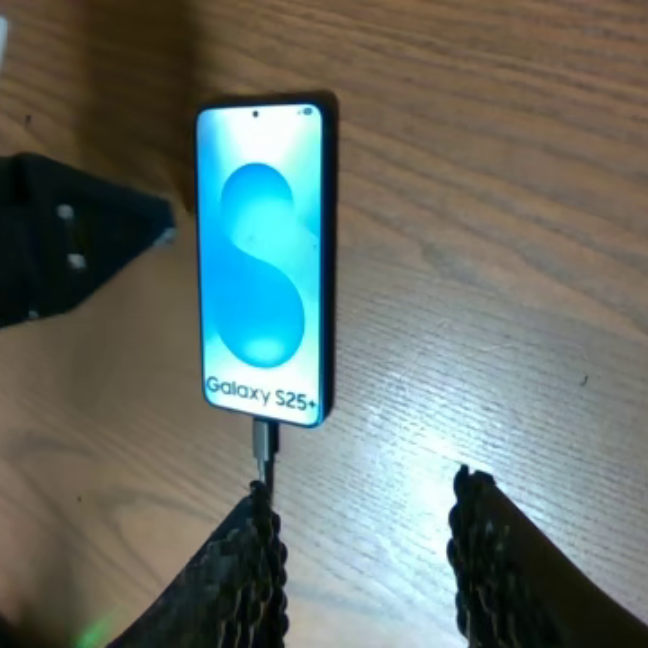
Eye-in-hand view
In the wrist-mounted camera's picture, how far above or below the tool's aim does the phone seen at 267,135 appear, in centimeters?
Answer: up 4
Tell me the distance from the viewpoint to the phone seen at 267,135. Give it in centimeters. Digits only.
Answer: 27
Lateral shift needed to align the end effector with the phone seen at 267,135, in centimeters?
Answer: left 4
